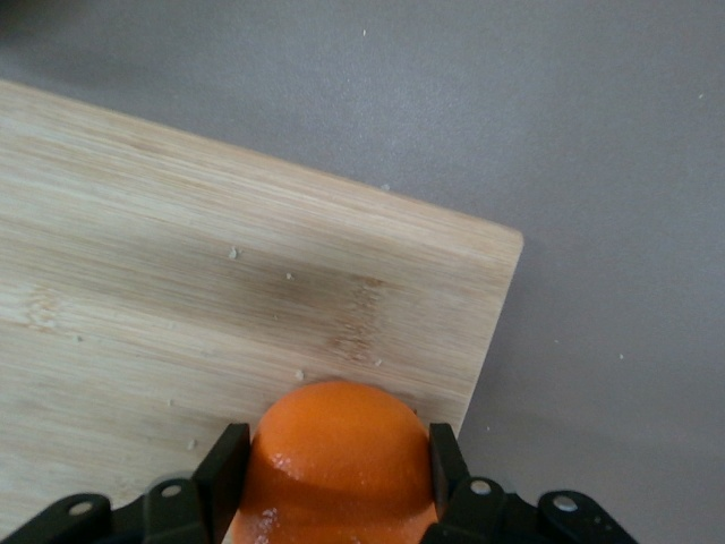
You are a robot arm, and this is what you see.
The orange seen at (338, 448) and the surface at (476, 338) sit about 7.8 cm from each other.
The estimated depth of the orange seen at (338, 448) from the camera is 13.6 cm.
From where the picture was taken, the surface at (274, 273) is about 17.5 cm away.
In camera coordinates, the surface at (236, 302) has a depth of 17.6 cm.
